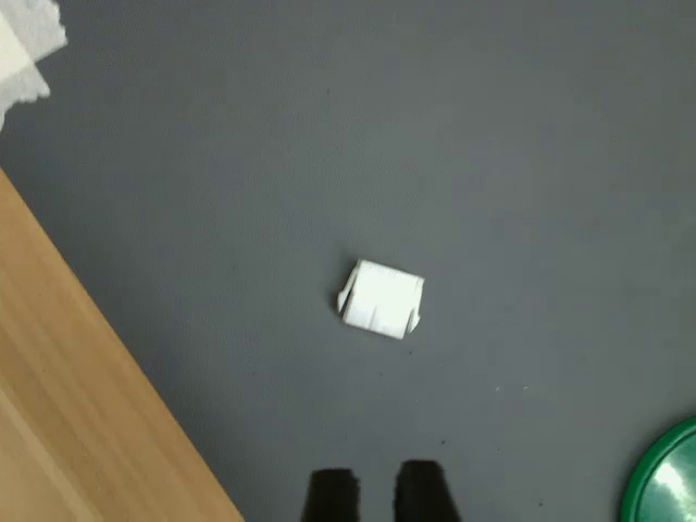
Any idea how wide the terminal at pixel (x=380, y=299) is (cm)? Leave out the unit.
3.0

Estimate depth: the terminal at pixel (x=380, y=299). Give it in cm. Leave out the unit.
24.6

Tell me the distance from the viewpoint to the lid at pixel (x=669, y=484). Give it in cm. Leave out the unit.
27.7

